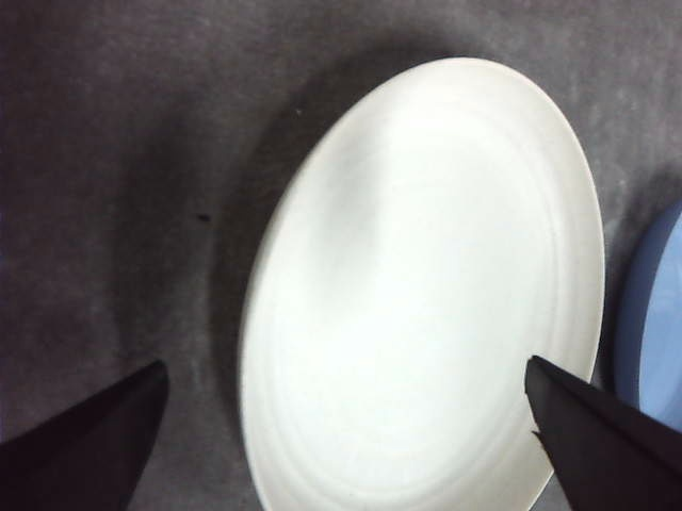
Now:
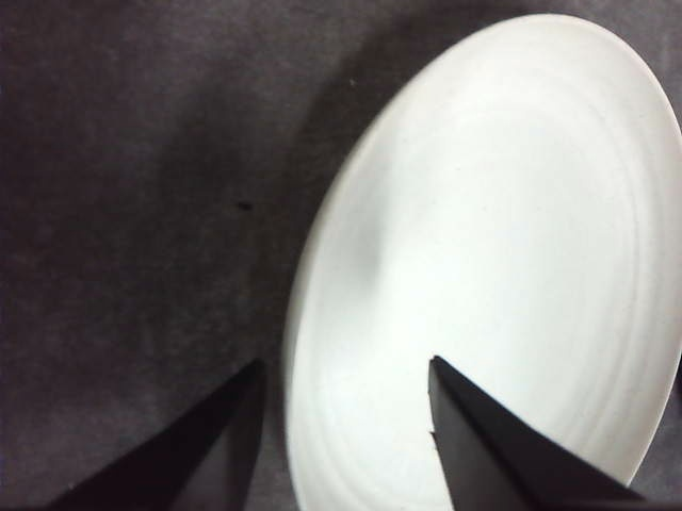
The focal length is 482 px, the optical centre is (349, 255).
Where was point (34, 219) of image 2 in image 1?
[15, 228]
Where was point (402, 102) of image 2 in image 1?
[341, 130]
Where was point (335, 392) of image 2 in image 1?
[286, 385]
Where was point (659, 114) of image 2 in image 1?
[565, 141]
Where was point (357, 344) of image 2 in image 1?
[306, 342]
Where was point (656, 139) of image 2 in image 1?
[565, 163]
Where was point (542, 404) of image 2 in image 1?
[476, 398]
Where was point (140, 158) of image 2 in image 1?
[110, 175]
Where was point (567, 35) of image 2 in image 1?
[481, 75]
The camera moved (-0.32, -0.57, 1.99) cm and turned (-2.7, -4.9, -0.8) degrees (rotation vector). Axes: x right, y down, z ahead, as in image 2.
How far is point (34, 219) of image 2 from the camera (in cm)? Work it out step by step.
In image 1: (15, 228)
Lens distortion: small
With the camera's turn undone = (15, 228) rotated by (2.7, 4.9, 0.8) degrees = (72, 203)
Parallax in x = 72 − 34 = 38 px
Pixels from centre = 72 − 349 = -277 px
Depth = (focal length × move right − pixels from centre × move ahead) ÷ parallax = (482 × (-0.32) − (-277) × 1.99) ÷ 38 = (-154.24 − (-551.23)) ÷ 38 = 396.99 ÷ 38 = 10.4 cm
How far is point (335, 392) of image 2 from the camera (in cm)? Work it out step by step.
In image 1: (286, 385)
Lens distortion: small
With the camera's turn undone = (286, 385) rotated by (2.7, 4.9, 0.8) degrees = (326, 359)
Parallax in y = 359 − 392 = -33 px
Pixels from centre = 359 − 255 = 104 px
Depth = (focal length × move down − pixels from centre × move ahead) ÷ parallax = (482 × (-0.57) − 104 × 1.99) ÷ (-33) = (-274.74 − 206.96) ÷ (-33) = -481.7 ÷ (-33) = 14.6 cm
